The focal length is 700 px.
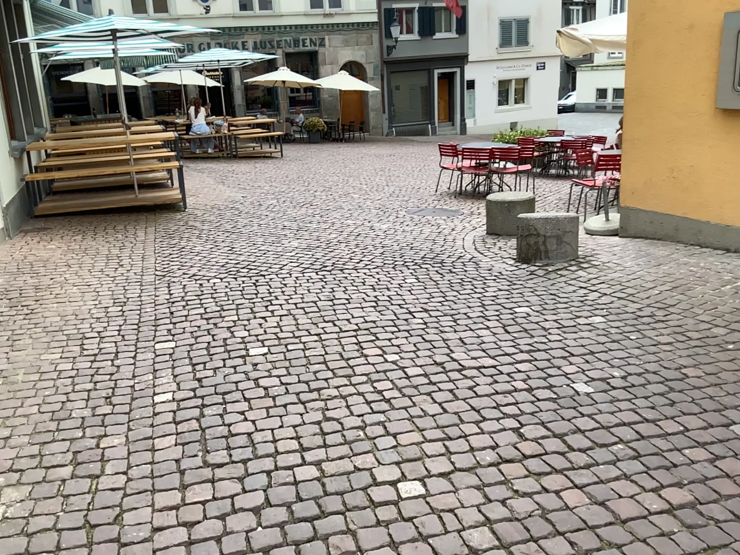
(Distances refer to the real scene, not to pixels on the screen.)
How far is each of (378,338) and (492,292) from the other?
1.23m

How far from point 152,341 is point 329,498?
6.54 feet

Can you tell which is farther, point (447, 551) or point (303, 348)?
point (303, 348)

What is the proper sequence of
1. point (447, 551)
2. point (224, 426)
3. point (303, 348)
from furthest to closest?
point (303, 348)
point (224, 426)
point (447, 551)

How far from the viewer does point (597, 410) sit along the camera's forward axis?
307 cm

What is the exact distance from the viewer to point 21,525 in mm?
2347

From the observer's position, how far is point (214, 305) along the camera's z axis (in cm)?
470

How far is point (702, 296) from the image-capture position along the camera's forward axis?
474 cm

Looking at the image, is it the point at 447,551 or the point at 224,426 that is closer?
the point at 447,551

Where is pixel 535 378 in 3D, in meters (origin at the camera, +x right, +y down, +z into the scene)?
(0.81, 0.49, 3.44)

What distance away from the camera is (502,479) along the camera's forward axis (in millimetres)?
2558

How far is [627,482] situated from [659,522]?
0.76 ft

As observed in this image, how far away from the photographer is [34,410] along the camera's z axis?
322 centimetres

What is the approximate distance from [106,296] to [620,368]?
3.46m

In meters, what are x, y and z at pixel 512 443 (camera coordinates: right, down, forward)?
(0.57, 0.66, 2.81)

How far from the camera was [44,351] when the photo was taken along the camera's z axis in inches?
155

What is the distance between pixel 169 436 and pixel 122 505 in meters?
0.51

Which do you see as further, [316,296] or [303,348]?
[316,296]

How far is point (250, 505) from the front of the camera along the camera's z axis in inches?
96.7

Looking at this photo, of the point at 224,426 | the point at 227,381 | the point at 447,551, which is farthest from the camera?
the point at 227,381

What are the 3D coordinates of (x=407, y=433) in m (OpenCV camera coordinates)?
(0.16, 0.65, 2.92)

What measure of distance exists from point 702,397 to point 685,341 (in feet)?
2.48

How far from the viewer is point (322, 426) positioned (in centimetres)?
300
